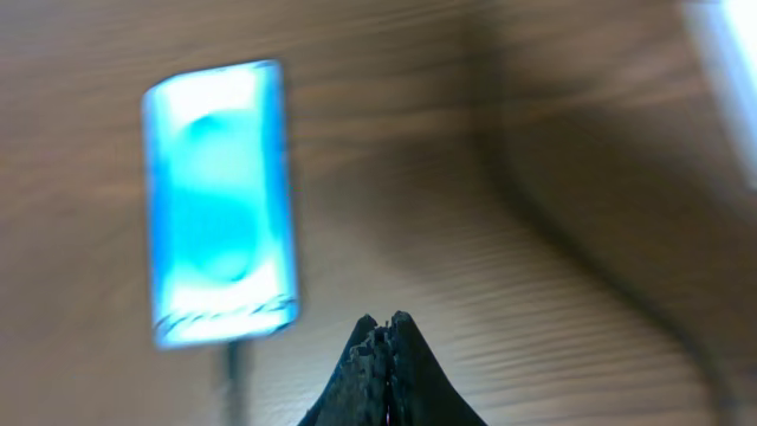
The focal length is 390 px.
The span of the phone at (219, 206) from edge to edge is 87 mm.
